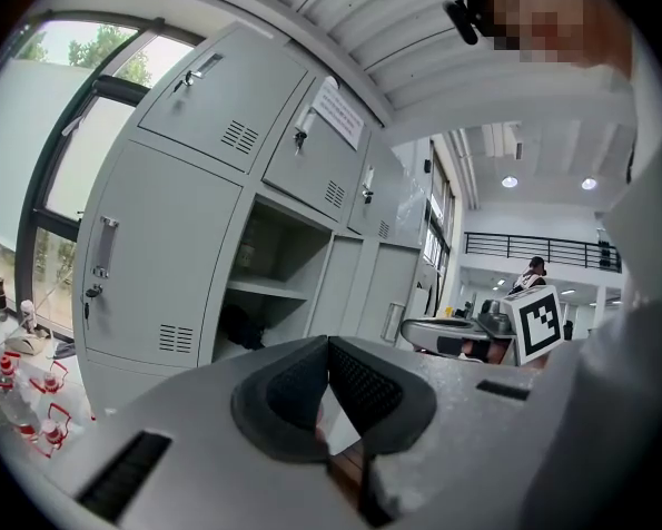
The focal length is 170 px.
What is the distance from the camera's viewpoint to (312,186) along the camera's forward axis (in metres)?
0.406

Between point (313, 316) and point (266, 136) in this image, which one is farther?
point (313, 316)

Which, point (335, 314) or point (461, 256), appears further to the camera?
point (461, 256)

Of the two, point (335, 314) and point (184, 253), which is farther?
point (335, 314)

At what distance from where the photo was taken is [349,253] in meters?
0.461

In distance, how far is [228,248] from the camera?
0.307 m

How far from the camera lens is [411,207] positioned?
3.018ft

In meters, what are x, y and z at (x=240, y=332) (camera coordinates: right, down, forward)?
(-0.276, 0.212, 0.464)

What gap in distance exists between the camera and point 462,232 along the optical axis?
4790mm

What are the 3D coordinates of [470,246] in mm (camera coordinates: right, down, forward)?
(4870, -586, 4941)

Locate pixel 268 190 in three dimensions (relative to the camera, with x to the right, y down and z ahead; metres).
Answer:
(-0.139, -0.166, 0.341)

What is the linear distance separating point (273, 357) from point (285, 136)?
440 mm

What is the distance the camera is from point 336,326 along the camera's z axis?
443 mm

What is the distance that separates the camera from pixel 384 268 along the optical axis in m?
0.417

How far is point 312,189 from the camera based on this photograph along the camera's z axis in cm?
40.8

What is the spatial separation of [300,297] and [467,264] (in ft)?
20.967

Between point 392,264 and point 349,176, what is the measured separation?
30.8 centimetres

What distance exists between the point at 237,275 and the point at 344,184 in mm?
426

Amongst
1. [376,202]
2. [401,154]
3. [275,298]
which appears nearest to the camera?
[376,202]

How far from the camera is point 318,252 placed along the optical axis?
0.542 metres

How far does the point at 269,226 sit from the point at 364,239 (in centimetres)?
48.3

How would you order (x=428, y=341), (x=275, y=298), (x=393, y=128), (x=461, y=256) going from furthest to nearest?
(x=461, y=256)
(x=393, y=128)
(x=275, y=298)
(x=428, y=341)

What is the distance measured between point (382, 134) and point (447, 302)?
4.968 meters
